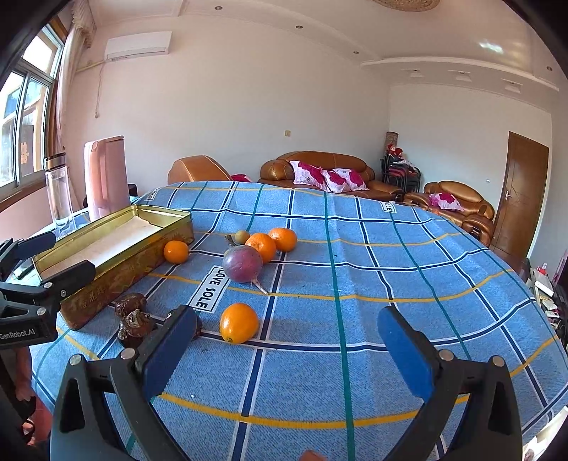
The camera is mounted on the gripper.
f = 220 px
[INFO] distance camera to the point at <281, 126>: 266.2 centimeters.
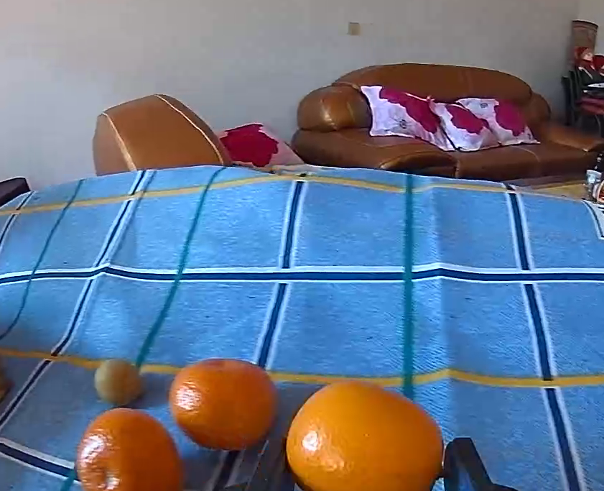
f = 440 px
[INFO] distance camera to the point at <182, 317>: 27.0 centimeters.
